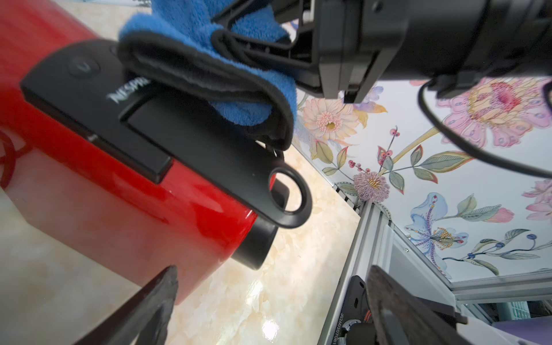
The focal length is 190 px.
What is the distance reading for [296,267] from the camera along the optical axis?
0.317 metres

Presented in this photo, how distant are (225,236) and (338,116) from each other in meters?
0.429

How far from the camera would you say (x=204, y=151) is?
10.4 cm

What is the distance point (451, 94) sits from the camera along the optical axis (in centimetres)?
9.8

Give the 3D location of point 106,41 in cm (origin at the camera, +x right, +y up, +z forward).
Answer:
(-9.5, 6.7, 11.0)

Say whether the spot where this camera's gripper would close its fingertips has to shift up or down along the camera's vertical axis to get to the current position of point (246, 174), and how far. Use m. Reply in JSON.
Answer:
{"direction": "up", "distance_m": 0.047}

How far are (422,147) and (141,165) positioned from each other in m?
0.484

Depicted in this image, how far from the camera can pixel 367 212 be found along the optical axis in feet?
1.588

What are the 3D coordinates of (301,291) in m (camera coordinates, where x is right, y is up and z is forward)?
(0.044, -0.180, 0.301)

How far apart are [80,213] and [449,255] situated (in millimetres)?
674

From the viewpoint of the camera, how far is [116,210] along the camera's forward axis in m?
0.111

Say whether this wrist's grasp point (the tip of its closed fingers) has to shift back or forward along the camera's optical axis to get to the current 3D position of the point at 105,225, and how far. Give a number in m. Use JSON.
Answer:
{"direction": "forward", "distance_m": 0.035}

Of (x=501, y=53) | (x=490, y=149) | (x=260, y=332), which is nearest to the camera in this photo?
(x=501, y=53)

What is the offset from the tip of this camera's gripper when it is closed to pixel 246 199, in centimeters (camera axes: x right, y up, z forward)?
(-1.5, 3.5, 0.9)

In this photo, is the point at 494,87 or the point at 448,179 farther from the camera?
the point at 448,179

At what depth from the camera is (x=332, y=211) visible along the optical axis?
423 mm

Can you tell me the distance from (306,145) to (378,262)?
31.2cm

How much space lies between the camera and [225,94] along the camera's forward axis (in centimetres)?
10.7

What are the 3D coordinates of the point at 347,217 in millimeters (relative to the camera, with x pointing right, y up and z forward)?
(167, -104, 435)

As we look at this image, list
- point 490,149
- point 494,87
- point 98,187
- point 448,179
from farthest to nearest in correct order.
point 448,179 → point 490,149 → point 494,87 → point 98,187

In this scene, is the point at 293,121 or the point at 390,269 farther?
the point at 390,269

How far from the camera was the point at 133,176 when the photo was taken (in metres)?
0.095

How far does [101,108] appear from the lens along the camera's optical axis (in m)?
0.091

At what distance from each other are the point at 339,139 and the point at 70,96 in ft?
1.565

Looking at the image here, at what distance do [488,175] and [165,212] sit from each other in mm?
529

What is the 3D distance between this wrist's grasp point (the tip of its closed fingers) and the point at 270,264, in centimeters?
22.2
